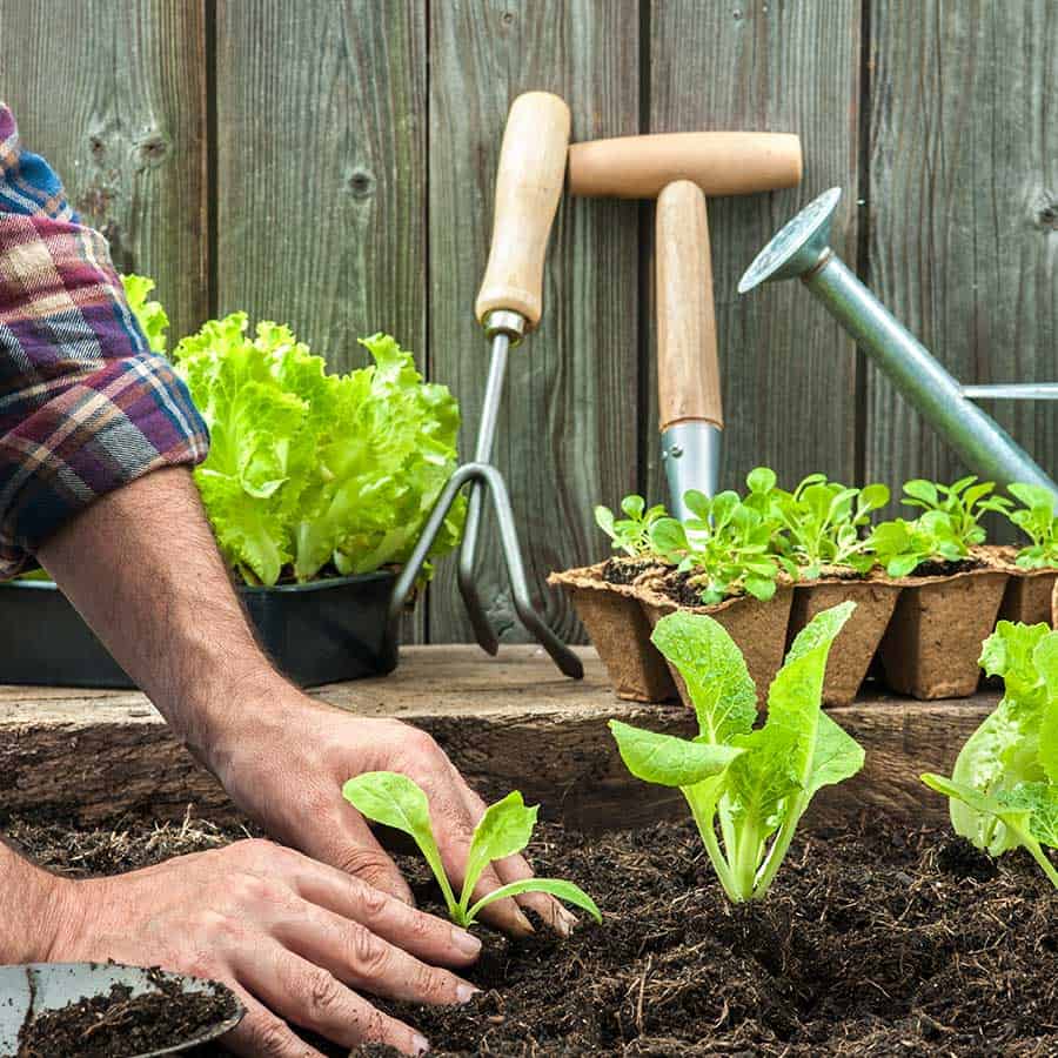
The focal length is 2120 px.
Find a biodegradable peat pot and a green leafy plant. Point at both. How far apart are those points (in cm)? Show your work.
Biodegradable peat pot: pixel (737, 624), depth ≈ 107.7 cm
Green leafy plant: pixel (742, 755), depth ≈ 85.8 cm
Gap across the image ≈ 4.7 cm
Depth gap = 107.7 - 85.8 = 21.9 cm
Straight-line distance = √(gap across the image² + depth gap²) = √(4.7² + 21.9²) = 22.4 cm
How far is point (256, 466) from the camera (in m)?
1.188
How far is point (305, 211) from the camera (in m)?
1.395
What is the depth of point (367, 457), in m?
1.252
